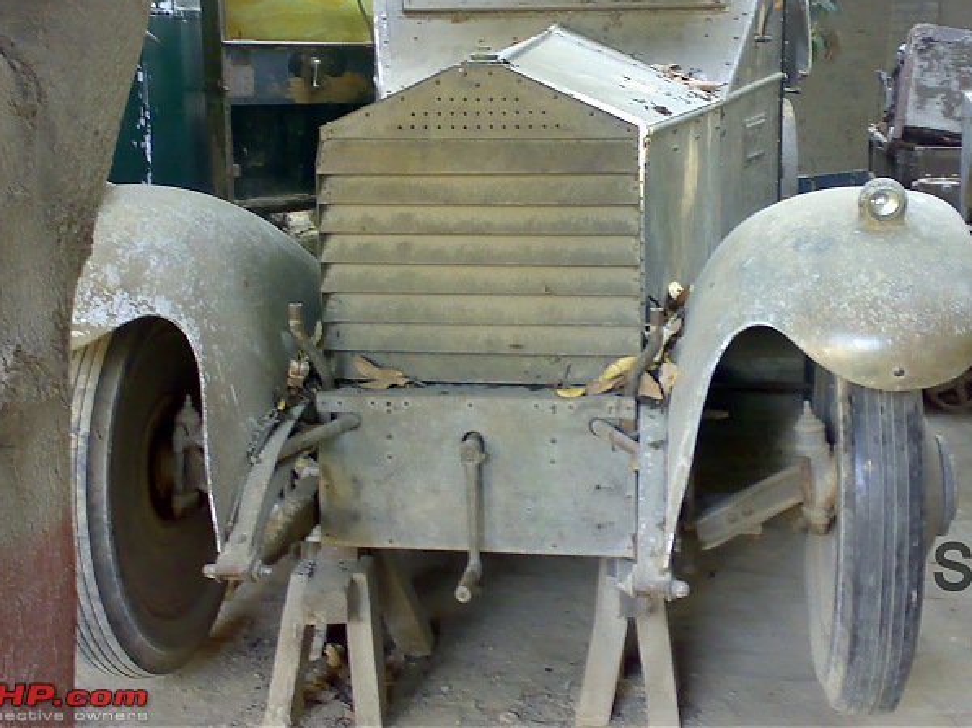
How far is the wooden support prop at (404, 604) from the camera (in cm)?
364.6
